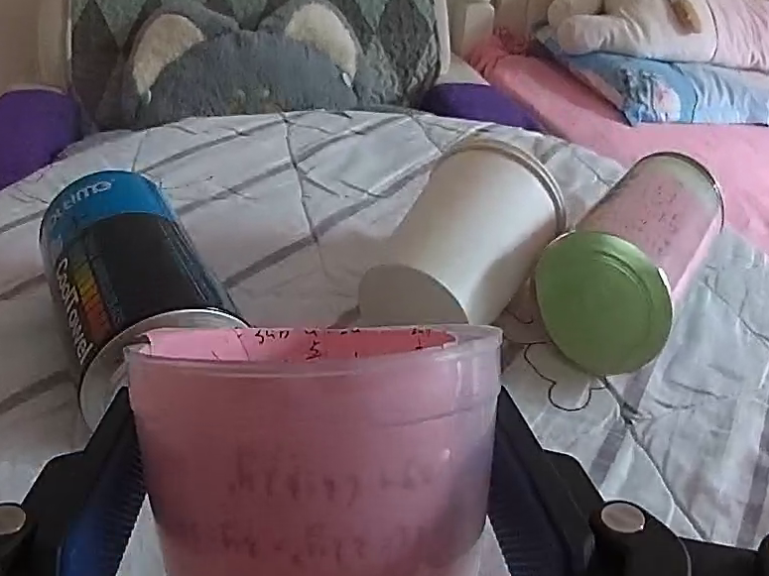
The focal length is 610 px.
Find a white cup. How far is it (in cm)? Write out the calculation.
Pixel: (489, 207)
Edges: (410, 209), (515, 293)
Apparent span = √((515 - 410)² + (293 - 209)²) = 134 px
Actual span ≈ 5.8 cm
Distance = focal length × actual span / apparent span = 610 × 5.8 / 134 = 26.4 cm
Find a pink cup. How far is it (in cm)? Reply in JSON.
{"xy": [319, 471], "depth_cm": 7.8}
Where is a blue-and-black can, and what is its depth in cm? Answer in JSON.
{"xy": [125, 270], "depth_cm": 20.2}
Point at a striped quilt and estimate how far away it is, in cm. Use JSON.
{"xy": [759, 421], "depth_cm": 20.9}
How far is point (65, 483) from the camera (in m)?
0.084
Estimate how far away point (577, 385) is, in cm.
24.0
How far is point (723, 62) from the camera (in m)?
1.100
